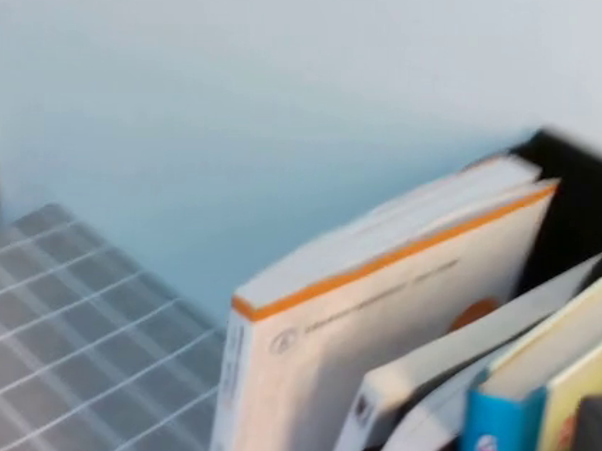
> Quick sanity check: the point at (17, 97) more than 400 millimetres out from the camera? Write 1 for yes and 0 for no.
1
> the point at (183, 27) further than 300 millimetres from cam
Write 1 for yes and 0 for no.
1
> Pick the nearer of the point at (584, 328) and the point at (30, 338).
point at (584, 328)
> How far is it from the point at (564, 102) over to the point at (474, 289) (millimetres)? Number only.
121
